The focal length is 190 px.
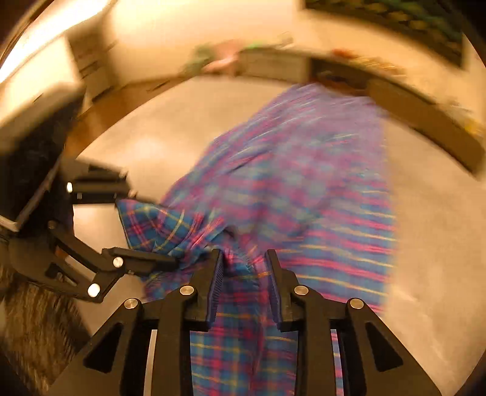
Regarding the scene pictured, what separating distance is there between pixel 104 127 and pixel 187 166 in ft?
7.689

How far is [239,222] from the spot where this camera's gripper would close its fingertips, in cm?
7.6

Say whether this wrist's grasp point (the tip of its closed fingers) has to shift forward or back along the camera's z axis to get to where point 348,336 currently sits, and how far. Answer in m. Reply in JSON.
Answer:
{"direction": "back", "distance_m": 0.079}

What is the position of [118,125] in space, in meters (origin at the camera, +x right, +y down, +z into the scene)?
(-0.392, -0.251, 0.465)

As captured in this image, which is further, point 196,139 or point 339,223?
point 196,139

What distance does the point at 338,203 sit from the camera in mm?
218

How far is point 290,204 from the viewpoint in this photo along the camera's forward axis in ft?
0.707

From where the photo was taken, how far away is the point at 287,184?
9.15 inches

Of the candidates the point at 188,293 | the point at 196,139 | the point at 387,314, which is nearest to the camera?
the point at 188,293

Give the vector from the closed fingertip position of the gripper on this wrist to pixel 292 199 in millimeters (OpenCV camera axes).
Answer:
(59, -43, 90)

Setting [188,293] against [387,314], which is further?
[387,314]

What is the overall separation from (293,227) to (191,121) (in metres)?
0.334

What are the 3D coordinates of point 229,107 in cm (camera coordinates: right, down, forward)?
(-3.3, -24.0, 41.7)

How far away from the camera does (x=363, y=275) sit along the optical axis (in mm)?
157

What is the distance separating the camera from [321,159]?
26.4 centimetres

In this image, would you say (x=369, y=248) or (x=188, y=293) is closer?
(x=188, y=293)

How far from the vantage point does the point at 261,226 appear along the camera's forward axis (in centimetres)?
20.5

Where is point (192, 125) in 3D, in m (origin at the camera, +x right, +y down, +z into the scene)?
(-0.108, -0.172, 0.375)

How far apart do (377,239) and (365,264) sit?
0.042m

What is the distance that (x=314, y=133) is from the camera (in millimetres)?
312

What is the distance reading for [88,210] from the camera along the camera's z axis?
0.853 feet

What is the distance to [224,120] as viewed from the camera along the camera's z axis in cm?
37.2

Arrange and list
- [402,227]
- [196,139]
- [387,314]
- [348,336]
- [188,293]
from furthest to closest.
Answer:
[196,139] > [402,227] > [387,314] > [188,293] > [348,336]

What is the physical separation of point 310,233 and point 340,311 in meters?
0.138

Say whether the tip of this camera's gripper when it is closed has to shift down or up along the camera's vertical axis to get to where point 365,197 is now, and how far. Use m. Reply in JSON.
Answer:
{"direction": "up", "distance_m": 0.048}

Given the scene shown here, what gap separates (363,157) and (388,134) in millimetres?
159

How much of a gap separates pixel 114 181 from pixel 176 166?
0.417 ft
